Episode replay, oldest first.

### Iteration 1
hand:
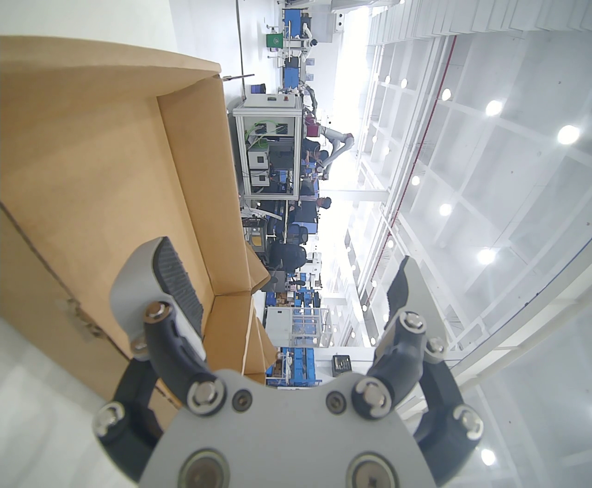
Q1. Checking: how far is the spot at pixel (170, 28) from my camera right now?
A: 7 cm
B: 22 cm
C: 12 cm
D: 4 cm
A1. B: 22 cm

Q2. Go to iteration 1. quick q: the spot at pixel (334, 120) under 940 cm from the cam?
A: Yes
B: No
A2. A: Yes

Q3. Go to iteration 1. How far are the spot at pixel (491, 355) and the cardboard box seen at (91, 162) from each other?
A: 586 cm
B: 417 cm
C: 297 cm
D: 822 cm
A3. C: 297 cm


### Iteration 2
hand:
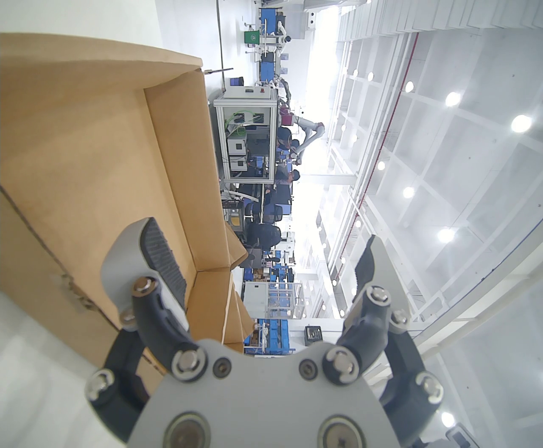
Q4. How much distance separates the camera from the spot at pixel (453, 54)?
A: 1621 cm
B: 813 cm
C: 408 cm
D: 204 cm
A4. D: 204 cm

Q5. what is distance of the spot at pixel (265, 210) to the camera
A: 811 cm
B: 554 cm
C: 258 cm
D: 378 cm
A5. D: 378 cm

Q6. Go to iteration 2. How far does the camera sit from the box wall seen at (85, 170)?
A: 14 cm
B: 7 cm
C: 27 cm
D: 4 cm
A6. A: 14 cm

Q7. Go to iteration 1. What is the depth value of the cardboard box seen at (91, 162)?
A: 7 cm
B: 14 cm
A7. B: 14 cm


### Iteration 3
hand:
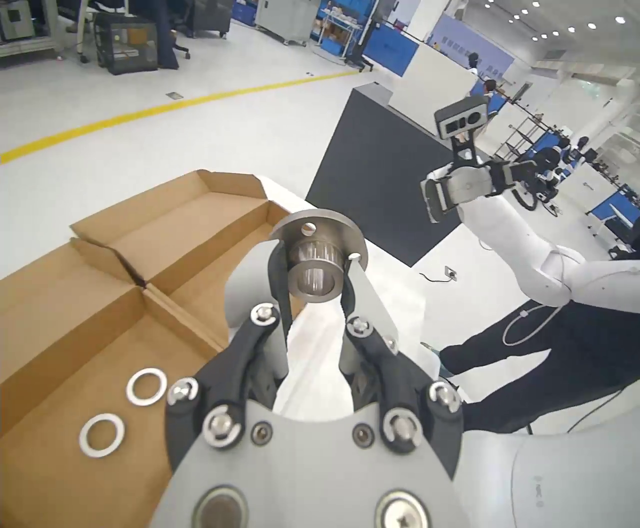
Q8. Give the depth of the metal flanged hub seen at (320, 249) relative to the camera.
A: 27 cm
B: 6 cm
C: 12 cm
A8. C: 12 cm

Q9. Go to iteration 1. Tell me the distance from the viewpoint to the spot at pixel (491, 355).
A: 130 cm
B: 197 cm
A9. B: 197 cm


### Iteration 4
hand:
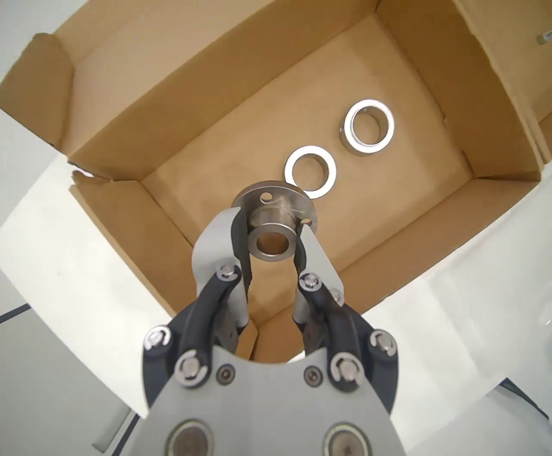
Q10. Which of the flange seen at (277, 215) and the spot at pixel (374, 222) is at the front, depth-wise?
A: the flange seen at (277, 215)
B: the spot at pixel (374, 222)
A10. A: the flange seen at (277, 215)

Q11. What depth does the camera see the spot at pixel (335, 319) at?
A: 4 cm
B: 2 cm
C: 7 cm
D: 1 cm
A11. C: 7 cm

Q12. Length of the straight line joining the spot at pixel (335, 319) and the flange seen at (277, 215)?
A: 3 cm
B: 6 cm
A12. B: 6 cm

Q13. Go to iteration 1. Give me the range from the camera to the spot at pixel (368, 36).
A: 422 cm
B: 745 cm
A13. A: 422 cm

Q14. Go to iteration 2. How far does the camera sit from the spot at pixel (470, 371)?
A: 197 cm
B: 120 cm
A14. A: 197 cm

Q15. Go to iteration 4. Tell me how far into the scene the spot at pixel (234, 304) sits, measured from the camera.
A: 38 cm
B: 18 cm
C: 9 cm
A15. C: 9 cm

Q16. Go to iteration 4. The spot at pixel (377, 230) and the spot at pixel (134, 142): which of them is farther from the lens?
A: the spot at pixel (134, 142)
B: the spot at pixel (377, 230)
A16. B: the spot at pixel (377, 230)

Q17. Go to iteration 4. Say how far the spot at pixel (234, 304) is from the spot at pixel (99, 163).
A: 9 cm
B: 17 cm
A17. B: 17 cm

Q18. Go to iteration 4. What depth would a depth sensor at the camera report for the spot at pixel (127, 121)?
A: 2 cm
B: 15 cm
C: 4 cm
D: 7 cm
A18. B: 15 cm

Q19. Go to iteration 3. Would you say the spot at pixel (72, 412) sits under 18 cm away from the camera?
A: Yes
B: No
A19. B: No

